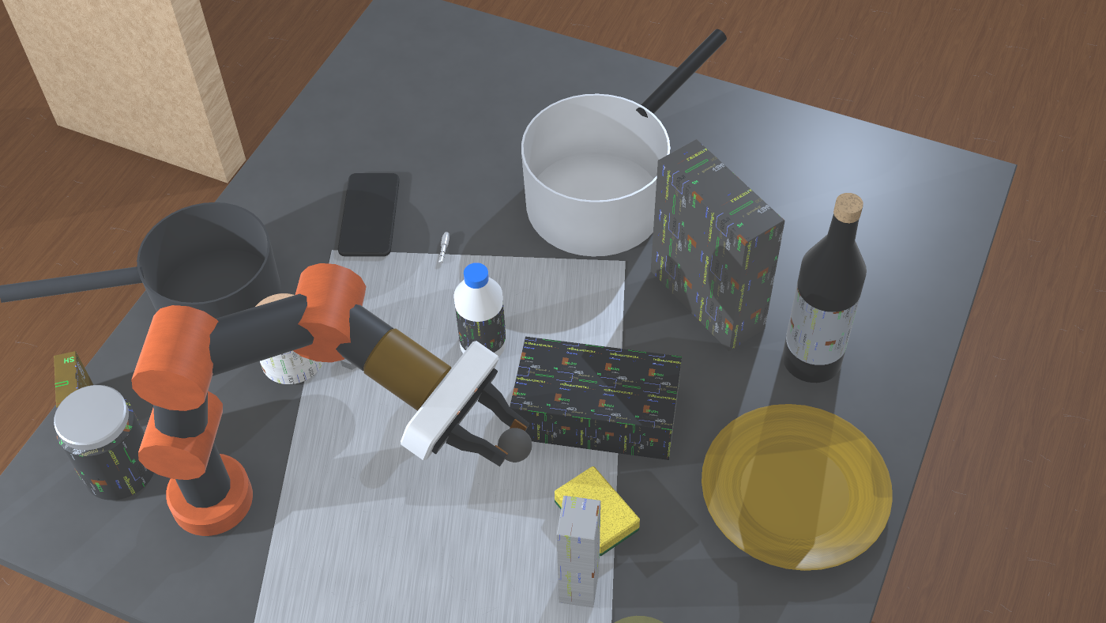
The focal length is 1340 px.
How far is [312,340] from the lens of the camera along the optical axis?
1426 millimetres

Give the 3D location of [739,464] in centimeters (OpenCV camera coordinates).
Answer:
(22.7, 18.5, 162.0)

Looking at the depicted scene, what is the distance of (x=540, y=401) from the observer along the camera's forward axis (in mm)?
1602

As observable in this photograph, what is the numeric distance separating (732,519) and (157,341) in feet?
2.245

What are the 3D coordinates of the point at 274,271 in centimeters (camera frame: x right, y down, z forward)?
(-36.5, -5.2, 175.3)

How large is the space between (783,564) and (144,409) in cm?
81.4

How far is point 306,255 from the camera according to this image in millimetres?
1837

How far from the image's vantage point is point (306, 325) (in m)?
1.406

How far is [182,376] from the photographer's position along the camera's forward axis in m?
1.315

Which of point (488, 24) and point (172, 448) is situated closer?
point (172, 448)

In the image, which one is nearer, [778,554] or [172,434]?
[172,434]

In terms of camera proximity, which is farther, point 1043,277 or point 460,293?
point 1043,277

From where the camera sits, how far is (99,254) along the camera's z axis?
2647 mm

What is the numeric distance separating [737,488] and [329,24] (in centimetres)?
183.1

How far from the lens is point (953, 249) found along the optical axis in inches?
71.78

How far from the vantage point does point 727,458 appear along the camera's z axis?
63.74 inches

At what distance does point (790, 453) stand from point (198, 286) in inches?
32.02
